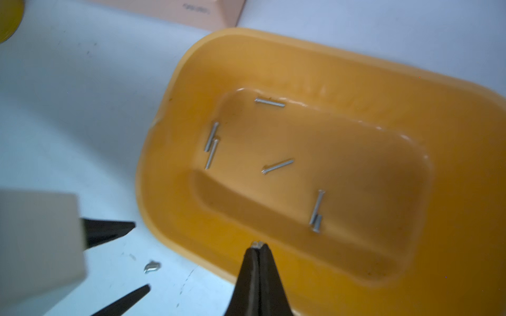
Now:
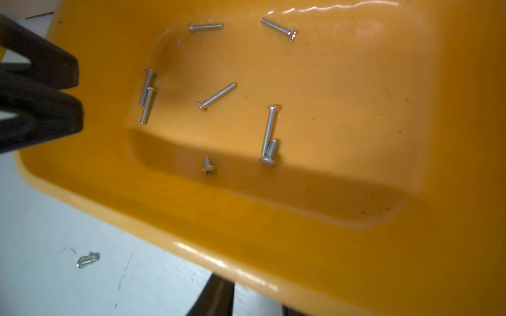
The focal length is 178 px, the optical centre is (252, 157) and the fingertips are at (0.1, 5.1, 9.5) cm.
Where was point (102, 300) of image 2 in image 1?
[164, 300]
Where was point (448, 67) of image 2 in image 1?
[435, 200]
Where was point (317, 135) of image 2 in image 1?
[349, 217]
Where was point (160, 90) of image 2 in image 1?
[222, 141]
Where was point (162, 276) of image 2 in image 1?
[219, 290]
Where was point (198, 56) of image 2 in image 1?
[259, 124]
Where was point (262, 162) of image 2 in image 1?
[310, 230]
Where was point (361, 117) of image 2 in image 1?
[378, 212]
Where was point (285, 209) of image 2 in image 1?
[322, 263]
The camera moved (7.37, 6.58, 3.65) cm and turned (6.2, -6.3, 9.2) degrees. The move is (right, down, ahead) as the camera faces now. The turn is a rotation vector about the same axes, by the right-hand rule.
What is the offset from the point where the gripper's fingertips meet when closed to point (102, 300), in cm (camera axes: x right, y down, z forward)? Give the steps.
Match in image 1: (164, 300)
Lens distortion: small
With the camera's turn undone = (164, 300) rotated by (-6.2, 6.3, -9.2) degrees = (206, 340)
Parallax in x = 206 - 102 = 104 px
Pixels from centre = 206 - 252 = -46 px
Depth = (focal length × move right - pixels from centre × move ahead) / parallax = (178 × 7.37 - (-46) × 3.65) / 104 = (1311.86 - (-167.9)) / 104 = 1479.76 / 104 = 14.2 cm
Right of the camera ≈ -12.1 cm
Down from the camera ≈ 10.7 cm
Offset = (right, down, depth) - fingertips = (-12.1, 10.7, 14.2) - (0.1, 5.1, 9.5) = (-12.2, 5.6, 4.7) cm
Is that point where the fingertips would close? no
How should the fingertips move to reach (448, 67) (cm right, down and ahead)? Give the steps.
Match in image 1: (435, 200)
Lens distortion: small
With the camera's turn undone = (435, 200) rotated by (-6.2, 6.3, -9.2) degrees = (494, 191)
Parallax in y = 191 - 67 = 124 px
Pixels from centre = 191 - 157 = 34 px
Depth = (focal length × move down - pixels from centre × move ahead) / parallax = (178 × 6.58 - 34 × 3.65) / 124 = (1171.24 - 124.1) / 124 = 1047.14 / 124 = 8.4 cm
Right of the camera ≈ 9.3 cm
Down from the camera ≈ -4.0 cm
Offset = (right, down, depth) - fingertips = (9.3, -4.0, 8.4) - (0.1, 5.1, 9.5) = (9.2, -9.1, -1.1) cm
Is that point where the fingertips would close? no
